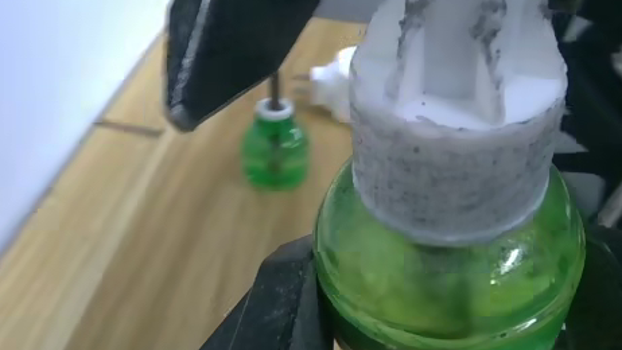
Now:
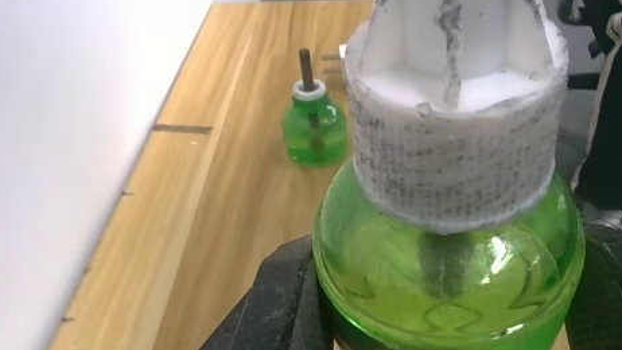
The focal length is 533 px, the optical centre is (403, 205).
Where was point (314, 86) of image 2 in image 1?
[280, 106]
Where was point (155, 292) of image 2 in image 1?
[69, 306]
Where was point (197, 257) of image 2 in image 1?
[124, 272]
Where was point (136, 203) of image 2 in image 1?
[64, 203]
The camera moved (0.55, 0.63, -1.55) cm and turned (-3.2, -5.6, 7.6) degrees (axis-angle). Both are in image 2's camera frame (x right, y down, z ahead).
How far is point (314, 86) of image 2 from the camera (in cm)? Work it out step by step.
Same point in image 1: (280, 106)
Lens distortion: small
Corrected for the turn = (280, 106) rotated by (3.2, 5.6, -7.6) degrees = (319, 91)
Parallax in x = 319 - 314 = 5 px, too small to triangulate
Depth by eye ≈ 34.8 cm
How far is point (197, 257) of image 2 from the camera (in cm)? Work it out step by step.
Same point in image 1: (124, 272)
Lens distortion: small
Corrected for the turn = (124, 272) rotated by (3.2, 5.6, -7.6) degrees = (197, 271)
Parallax in y = 271 - 257 = 14 px
Pixels from centre = 271 - 205 = 66 px
Depth = (focal length × move down - pixels from centre × move ahead) / parallax = (533 × 0.63 - 66 × (-1.55)) / 14 = (335.79 - (-102.3)) / 14 = 438.09 / 14 = 31.3 cm
